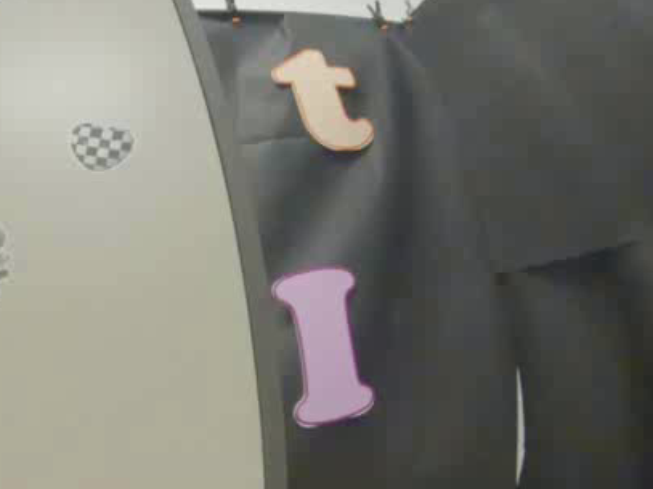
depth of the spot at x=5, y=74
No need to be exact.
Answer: 34 centimeters
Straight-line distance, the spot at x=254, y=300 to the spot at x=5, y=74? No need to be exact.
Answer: 28 centimeters
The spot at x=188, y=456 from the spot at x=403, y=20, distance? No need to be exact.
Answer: 122 centimeters
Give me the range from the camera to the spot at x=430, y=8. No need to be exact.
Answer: 108 centimeters
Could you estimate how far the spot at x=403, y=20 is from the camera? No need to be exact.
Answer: 119 centimeters
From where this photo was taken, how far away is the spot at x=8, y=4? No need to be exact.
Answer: 37 centimeters
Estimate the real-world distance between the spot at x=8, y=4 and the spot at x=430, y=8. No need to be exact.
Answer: 96 centimeters
